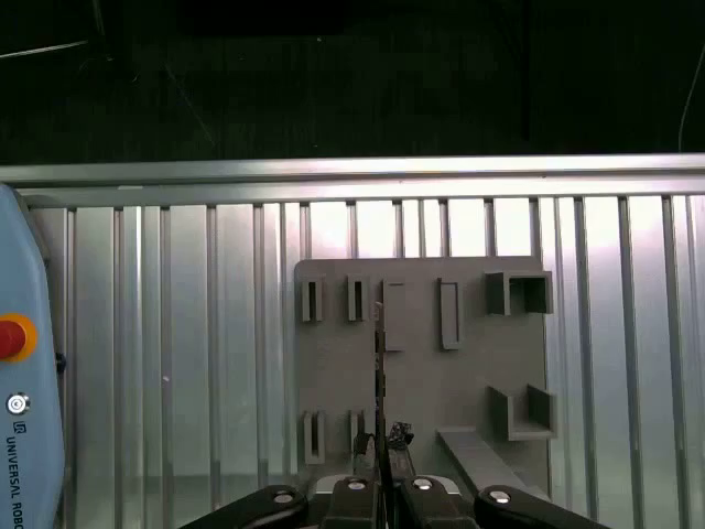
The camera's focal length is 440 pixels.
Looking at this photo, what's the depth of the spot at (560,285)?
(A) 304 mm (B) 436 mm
(A) 304 mm
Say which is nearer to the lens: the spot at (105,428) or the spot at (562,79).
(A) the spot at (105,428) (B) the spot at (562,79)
(A) the spot at (105,428)
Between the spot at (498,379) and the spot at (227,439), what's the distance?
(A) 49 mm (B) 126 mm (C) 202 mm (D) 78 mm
(C) 202 mm
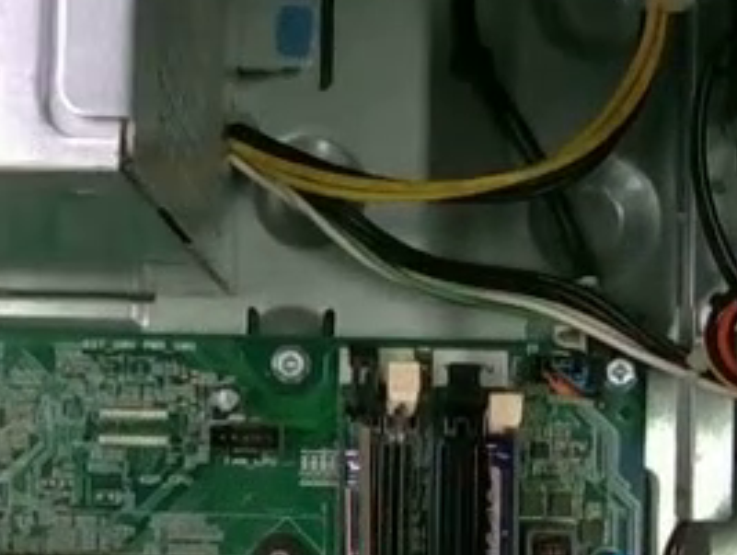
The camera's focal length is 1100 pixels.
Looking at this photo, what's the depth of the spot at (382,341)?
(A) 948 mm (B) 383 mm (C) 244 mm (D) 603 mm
(C) 244 mm
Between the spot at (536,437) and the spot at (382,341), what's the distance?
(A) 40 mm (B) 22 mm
(A) 40 mm
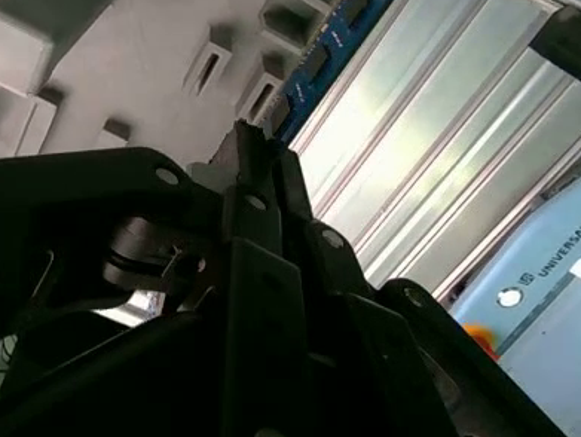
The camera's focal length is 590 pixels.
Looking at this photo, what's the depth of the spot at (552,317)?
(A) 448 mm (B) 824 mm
(A) 448 mm
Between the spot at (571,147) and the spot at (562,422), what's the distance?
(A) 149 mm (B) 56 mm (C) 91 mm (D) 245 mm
(D) 245 mm
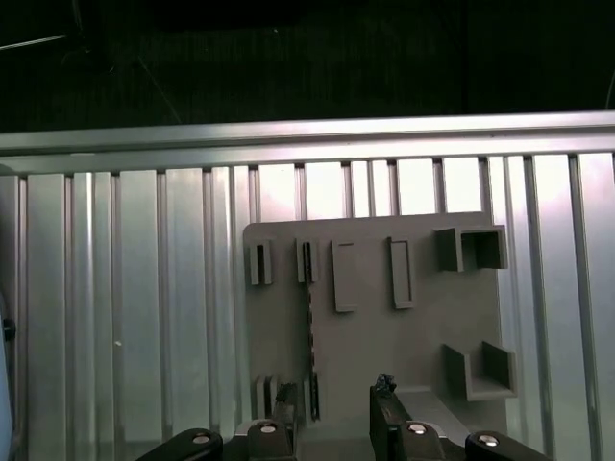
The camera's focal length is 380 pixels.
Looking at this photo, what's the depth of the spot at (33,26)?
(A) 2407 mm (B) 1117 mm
(B) 1117 mm
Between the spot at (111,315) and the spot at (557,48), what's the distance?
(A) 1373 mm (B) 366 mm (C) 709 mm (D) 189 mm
(A) 1373 mm
